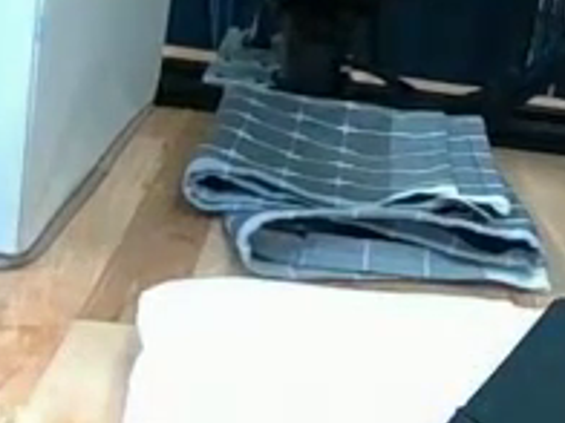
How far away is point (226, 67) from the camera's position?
75.7 cm

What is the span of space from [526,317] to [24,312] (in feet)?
0.749

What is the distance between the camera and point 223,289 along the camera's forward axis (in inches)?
18.48

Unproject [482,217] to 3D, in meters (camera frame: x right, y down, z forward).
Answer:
(0.116, 0.004, 0.532)

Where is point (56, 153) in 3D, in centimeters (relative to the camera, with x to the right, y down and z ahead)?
(-11.1, -3.0, 52.1)

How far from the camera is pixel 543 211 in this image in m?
0.590

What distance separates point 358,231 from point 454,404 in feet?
0.554

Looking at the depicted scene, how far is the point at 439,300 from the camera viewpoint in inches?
18.61

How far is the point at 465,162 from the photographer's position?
610 millimetres

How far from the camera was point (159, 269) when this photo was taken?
489 millimetres

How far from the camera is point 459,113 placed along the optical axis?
2.478ft

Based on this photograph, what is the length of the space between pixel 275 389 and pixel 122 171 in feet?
0.790

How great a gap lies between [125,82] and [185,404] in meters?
0.302

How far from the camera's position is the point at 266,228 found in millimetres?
533

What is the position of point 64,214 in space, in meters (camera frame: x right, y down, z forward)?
(-0.109, 0.001, 0.536)

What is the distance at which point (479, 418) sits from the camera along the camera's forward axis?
71mm
